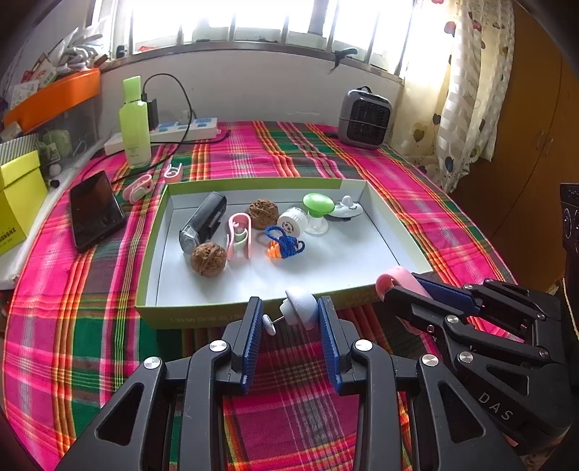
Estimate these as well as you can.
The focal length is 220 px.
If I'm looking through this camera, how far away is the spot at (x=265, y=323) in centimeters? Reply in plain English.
The camera is 11.6 centimeters from the spot at (x=265, y=323).
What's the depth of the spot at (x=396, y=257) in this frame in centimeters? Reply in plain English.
Around 22.6 centimeters.
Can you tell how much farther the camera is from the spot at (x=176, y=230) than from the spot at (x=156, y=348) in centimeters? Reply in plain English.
7.7 centimeters, approximately.
